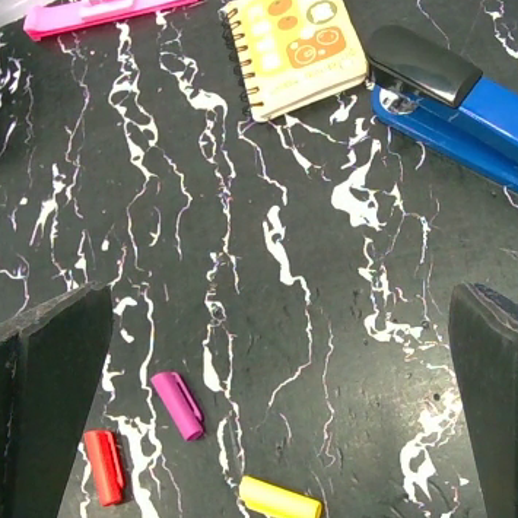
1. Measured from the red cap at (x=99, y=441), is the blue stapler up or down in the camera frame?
up
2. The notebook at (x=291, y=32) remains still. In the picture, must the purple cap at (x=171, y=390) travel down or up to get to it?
up
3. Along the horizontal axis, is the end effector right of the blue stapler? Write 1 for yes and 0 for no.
0
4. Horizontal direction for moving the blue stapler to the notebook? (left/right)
left
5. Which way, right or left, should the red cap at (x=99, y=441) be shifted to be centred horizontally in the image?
right
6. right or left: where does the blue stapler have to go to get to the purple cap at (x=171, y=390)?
left
